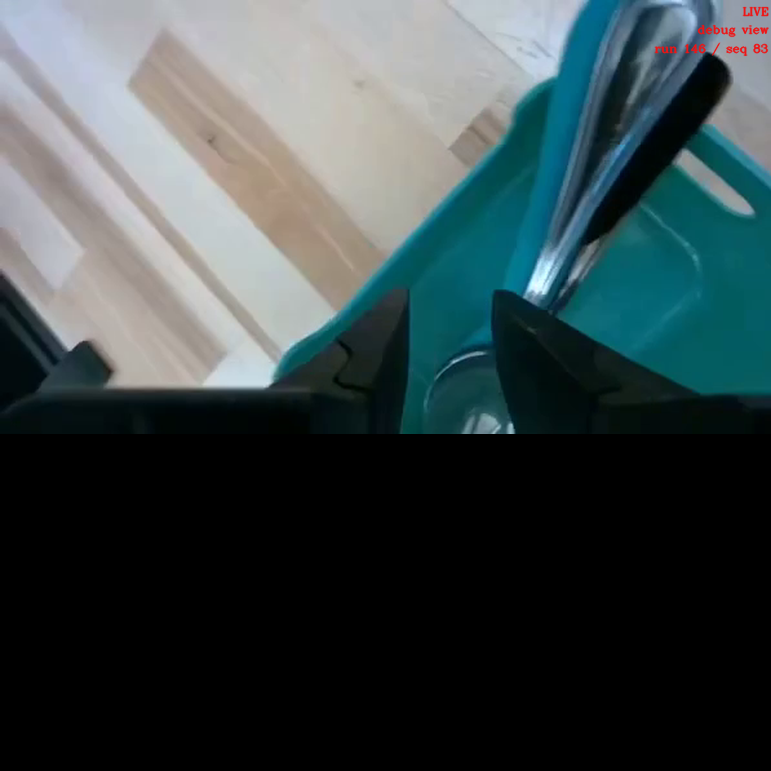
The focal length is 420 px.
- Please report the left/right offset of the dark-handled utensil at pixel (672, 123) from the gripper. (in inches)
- Right by 2.0 inches.
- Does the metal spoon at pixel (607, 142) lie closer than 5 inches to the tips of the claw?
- Yes.
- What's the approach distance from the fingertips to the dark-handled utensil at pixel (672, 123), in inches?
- 0.3 inches.
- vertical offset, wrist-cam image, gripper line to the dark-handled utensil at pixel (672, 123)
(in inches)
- Up by 1.8 inches.
